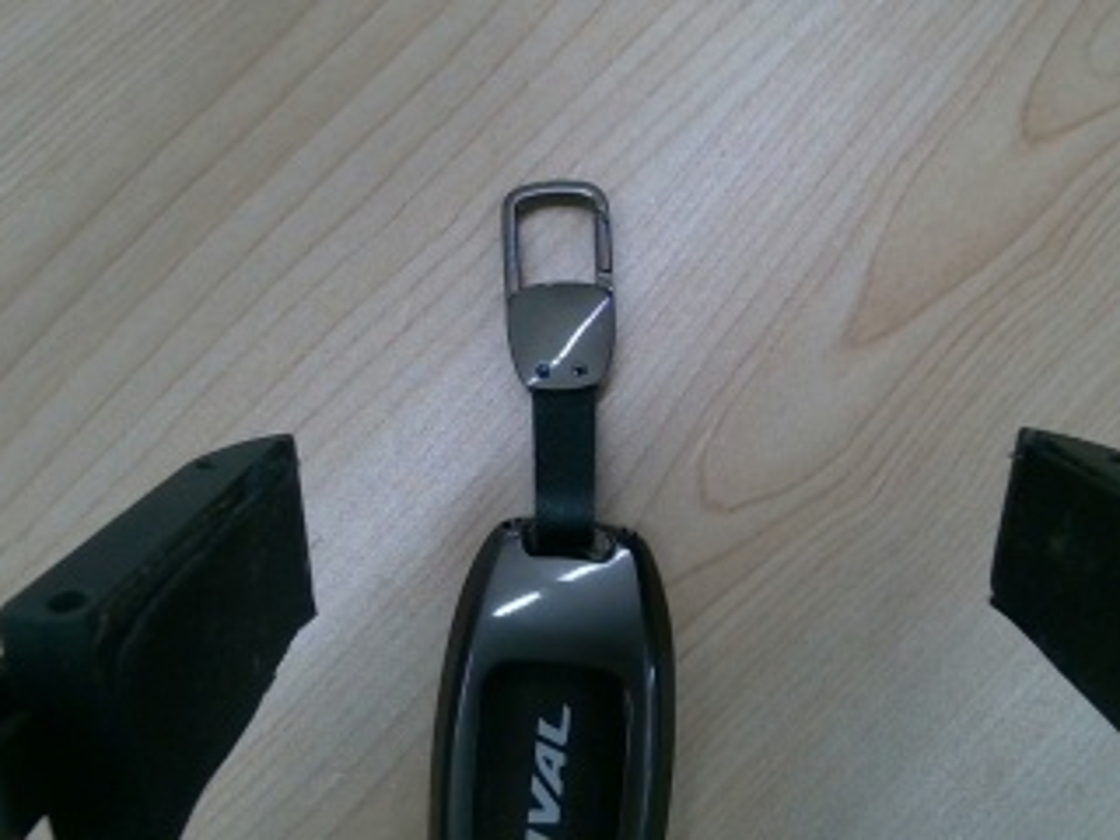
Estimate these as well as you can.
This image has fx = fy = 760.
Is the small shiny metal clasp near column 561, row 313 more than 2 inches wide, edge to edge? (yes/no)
no
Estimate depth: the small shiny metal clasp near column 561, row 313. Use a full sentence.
The depth of the small shiny metal clasp near column 561, row 313 is 5.6 inches.
